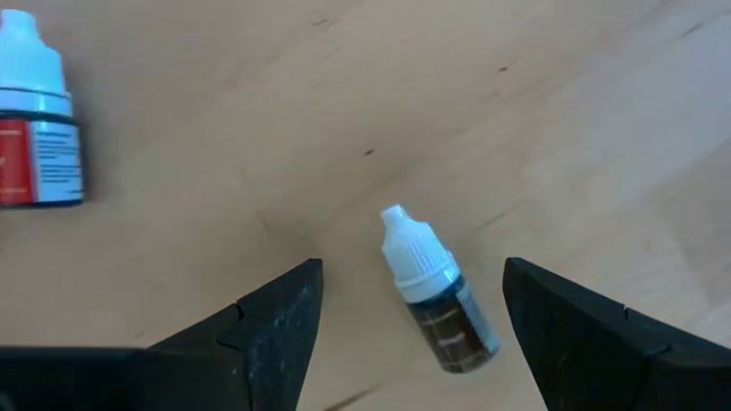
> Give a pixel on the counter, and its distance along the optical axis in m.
(548, 126), 0.129 m
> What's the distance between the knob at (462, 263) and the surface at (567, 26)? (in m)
I don't see a knob.
